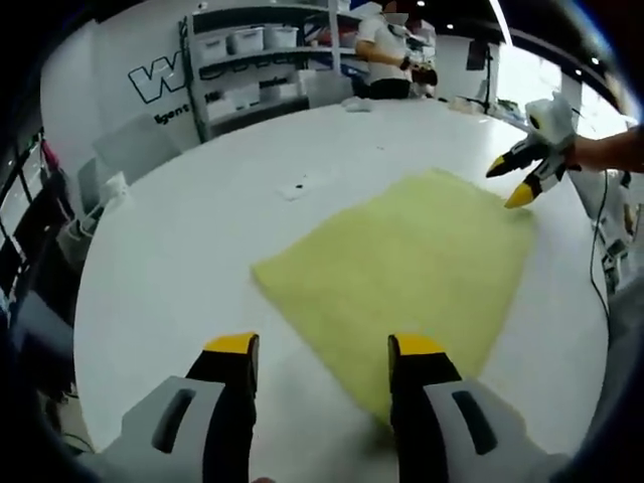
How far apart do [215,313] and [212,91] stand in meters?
2.480

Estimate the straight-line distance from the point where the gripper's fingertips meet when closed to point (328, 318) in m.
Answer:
0.046

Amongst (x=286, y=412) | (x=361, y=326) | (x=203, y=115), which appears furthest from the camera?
(x=203, y=115)

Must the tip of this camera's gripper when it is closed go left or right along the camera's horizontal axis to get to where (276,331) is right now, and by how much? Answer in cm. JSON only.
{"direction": "left", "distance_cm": 3.9}

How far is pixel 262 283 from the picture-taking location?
19.9cm

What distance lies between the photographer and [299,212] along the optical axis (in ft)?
0.916

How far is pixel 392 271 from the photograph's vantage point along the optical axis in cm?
19.6

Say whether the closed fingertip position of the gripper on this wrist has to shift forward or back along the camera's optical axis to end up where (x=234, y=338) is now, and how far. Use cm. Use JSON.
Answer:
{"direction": "back", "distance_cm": 3.1}

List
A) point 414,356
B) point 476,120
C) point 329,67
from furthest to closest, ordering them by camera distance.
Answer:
point 329,67, point 476,120, point 414,356

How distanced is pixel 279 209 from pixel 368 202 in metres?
0.122

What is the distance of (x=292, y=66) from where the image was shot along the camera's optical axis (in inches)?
80.24

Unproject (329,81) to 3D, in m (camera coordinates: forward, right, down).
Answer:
(1.646, 0.034, -1.545)

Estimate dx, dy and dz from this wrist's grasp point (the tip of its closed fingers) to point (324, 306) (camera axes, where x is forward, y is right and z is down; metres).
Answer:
(0.052, 0.001, 0.005)

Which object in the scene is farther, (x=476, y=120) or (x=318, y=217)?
(x=476, y=120)

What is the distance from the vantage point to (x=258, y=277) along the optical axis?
20.4cm

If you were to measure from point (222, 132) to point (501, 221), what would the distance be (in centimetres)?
243.3

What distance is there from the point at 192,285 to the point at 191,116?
2345 millimetres

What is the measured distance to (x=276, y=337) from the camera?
0.161 meters

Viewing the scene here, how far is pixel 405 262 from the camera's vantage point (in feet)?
0.666

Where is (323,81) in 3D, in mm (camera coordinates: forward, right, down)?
(1633, -24, -1532)

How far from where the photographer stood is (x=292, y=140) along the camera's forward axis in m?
0.514

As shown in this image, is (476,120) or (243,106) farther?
(243,106)

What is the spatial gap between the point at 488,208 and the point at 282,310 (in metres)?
0.321

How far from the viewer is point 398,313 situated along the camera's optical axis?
16.4 centimetres

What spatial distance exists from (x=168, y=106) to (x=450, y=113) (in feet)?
7.996

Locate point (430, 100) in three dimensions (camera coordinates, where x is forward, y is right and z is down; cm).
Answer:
(133.1, 86.1, -116.5)

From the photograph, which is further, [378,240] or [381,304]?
[378,240]
